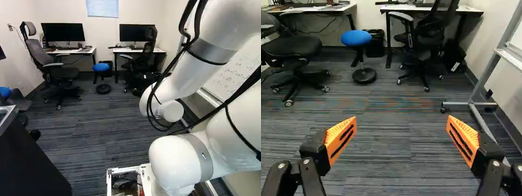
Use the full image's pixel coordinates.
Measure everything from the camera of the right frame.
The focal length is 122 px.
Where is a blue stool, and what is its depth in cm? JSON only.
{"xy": [355, 38], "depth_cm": 121.5}
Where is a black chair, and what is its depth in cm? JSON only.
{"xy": [420, 35], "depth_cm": 121.1}
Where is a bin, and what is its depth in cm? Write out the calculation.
Pixel: (375, 43)
Opposite edges: (374, 29), (375, 56)
Apparent size = √((375 − 374)² + (56 − 29)²) = 27 px
Real size ≈ 45.3 cm
Distance = focal length × real size / apparent size = 122 × 45.3 / 27 = 204.7 cm
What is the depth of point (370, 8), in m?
1.863
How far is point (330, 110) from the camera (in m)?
1.283
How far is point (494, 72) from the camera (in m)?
1.269
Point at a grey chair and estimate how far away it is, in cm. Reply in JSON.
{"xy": [288, 46], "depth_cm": 116.4}
